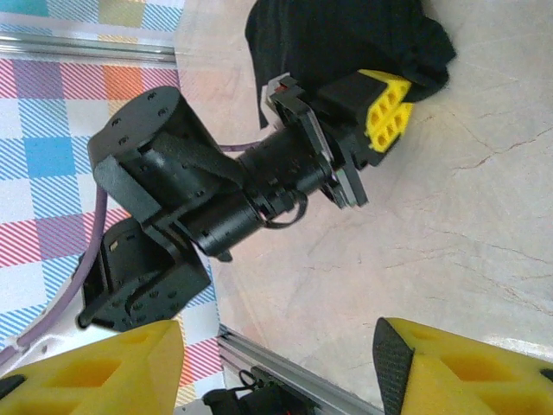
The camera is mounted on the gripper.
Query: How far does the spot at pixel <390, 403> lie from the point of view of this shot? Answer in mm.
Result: 82 millimeters
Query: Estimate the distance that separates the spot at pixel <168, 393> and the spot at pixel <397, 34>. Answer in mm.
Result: 270 millimeters
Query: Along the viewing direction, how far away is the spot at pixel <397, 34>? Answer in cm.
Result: 25.0 centimeters
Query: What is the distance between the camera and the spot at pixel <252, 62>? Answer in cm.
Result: 47.7 centimeters
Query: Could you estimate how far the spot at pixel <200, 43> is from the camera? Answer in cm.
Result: 66.9 centimeters
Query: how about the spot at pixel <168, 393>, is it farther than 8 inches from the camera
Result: No
